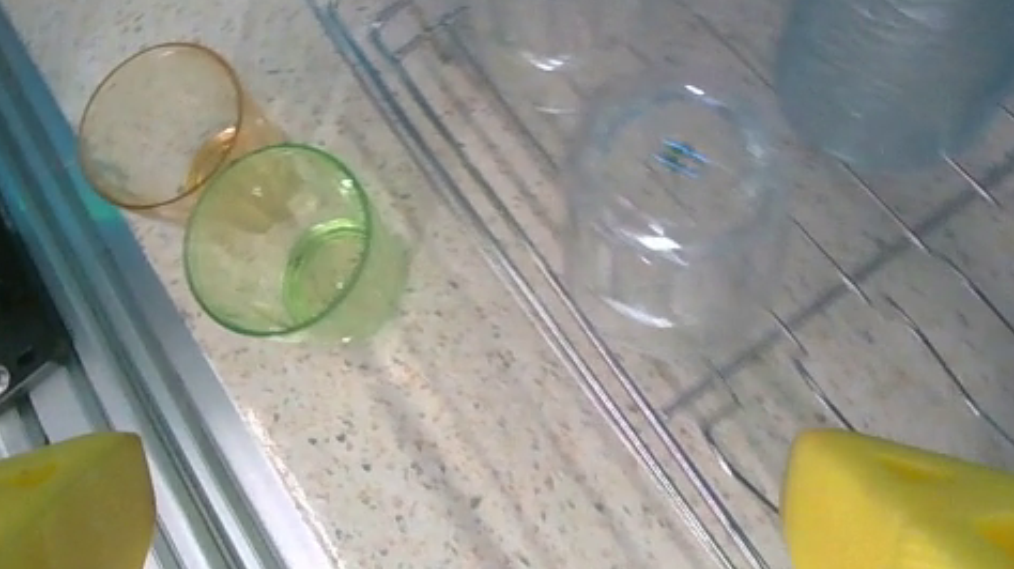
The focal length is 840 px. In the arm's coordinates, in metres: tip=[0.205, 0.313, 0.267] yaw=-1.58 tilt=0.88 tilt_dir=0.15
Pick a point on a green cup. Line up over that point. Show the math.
Green cup: at (289, 255)
Spot straight below the gripper: (595, 505)
Error right in the image ≈ -0.130 m
Error up in the image ≈ 0.108 m
Image right, in the arm's axes = (cos(yaw), sin(yaw)) = (cos(-1.58), sin(-1.58)) = (-0.009, -1.000)
Image up, in the arm's axes = (-sin(yaw), cos(yaw)) = (1.000, -0.009)
Move = error right × image right + error up × image up = -0.130 × (-0.009, -1.000) + 0.108 × (1.000, -0.009) = (0.109, 0.129) m
Target = tip + move = (0.205, 0.313) + (0.109, 0.129) = (0.314, 0.442) m
Length of the move = √(0.109² + 0.129²) = 0.169 m
Lined up already (within 0.02 m)? 0.169 ≥ 0.02, so no
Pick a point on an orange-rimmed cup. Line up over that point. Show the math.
Orange-rimmed cup: at (172, 116)
Spot straight below the gripper: (595, 505)
Error right in the image ≈ -0.173 m
Error up in the image ≈ 0.162 m
Image right, in the arm's axes = (cos(yaw), sin(yaw)) = (cos(-1.58), sin(-1.58)) = (-0.009, -1.000)
Image up, in the arm's axes = (-sin(yaw), cos(yaw)) = (1.000, -0.009)
Move = error right × image right + error up × image up = -0.173 × (-0.009, -1.000) + 0.162 × (1.000, -0.009) = (0.164, 0.172) m
Target = tip + move = (0.205, 0.313) + (0.164, 0.172) = (0.369, 0.485) m
Length of the move = √(0.164² + 0.172²) = 0.238 m
Lined up already (within 0.02 m)? 0.238 ≥ 0.02, so no
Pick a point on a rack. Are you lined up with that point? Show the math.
Rack: at (950, 313)
Spot straight below the gripper: (595, 505)
Error right in the image ≈ 0.140 m
Error up in the image ≈ 0.066 m
Image right, in the arm's axes = (cos(yaw), sin(yaw)) = (cos(-1.58), sin(-1.58)) = (-0.009, -1.000)
Image up, in the arm's axes = (-sin(yaw), cos(yaw)) = (1.000, -0.009)
Move = error right × image right + error up × image up = 0.140 × (-0.009, -1.000) + 0.066 × (1.000, -0.009) = (0.065, -0.141) m
Target = tip + move = (0.205, 0.313) + (0.065, -0.141) = (0.270, 0.172) m
Length of the move = √(0.065² + (-0.141)²) = 0.155 m
Lined up (within 0.02 m)? 0.155 ≥ 0.02, so no
